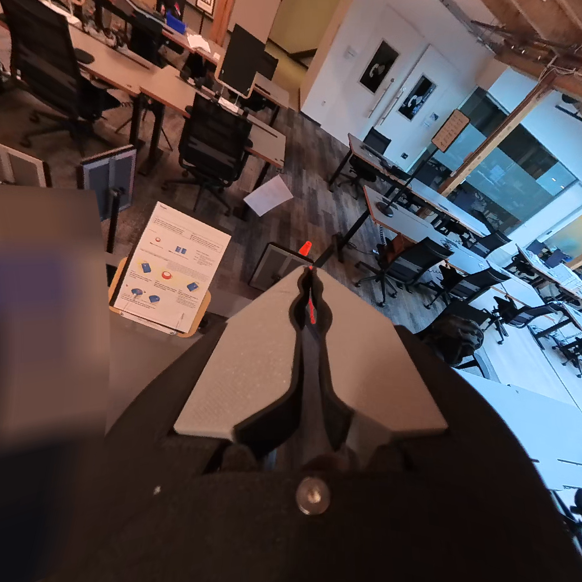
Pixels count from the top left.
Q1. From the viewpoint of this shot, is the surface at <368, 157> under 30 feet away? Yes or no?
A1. Yes.

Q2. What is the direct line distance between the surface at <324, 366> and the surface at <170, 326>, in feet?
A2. 4.0 feet.

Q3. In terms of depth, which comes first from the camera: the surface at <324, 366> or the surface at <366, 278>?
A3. The surface at <324, 366>.

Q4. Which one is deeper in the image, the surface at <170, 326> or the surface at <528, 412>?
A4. The surface at <528, 412>.

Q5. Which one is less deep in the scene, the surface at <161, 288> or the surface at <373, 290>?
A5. The surface at <161, 288>.

